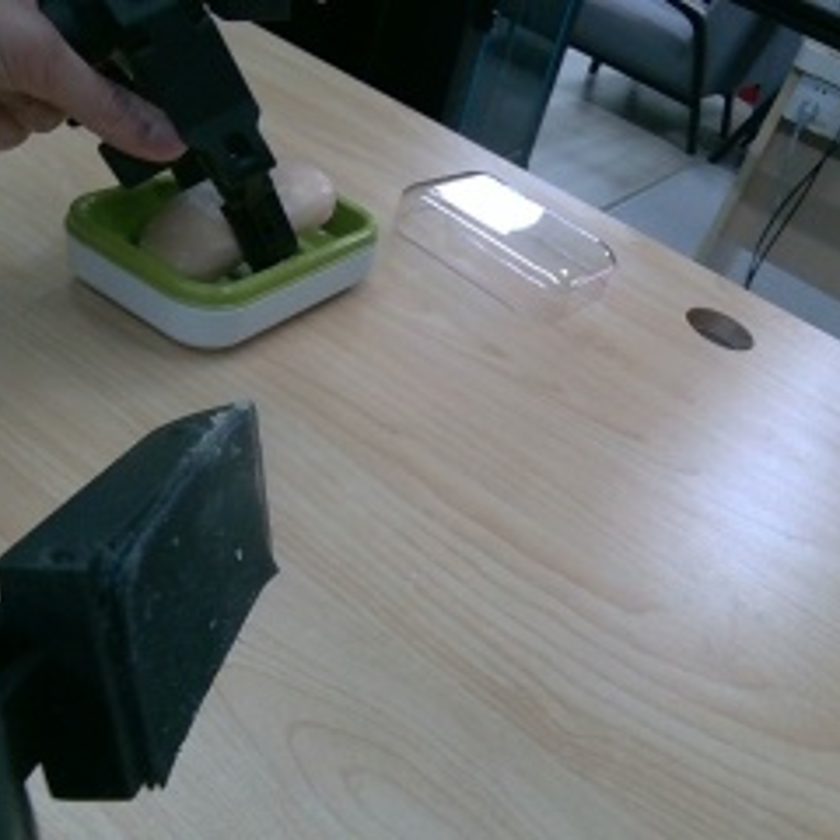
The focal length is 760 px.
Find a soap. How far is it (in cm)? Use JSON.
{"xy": [208, 229], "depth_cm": 33.0}
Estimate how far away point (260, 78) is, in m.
0.64
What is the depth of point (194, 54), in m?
0.26
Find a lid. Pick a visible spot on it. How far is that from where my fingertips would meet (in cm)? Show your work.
Where the fingertips would meet: pixel (587, 463), depth ~ 11.2 cm
Lid: pixel (502, 236), depth ~ 45.0 cm
Ahead = object depth - fingertip depth = 45.0 - 11.2 = 33.8 cm
Right of the fingertips ~ -2.4 cm
Down from the fingertips ~ -11.5 cm
Straight-line distance = sqrt(ahead**2 + right**2 + down**2) = sqrt(33.8**2 + (-2.4)**2 + (-11.5)**2) = 35.8 cm
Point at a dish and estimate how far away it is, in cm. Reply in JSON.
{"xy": [162, 295], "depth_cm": 31.5}
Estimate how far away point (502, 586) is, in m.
0.28
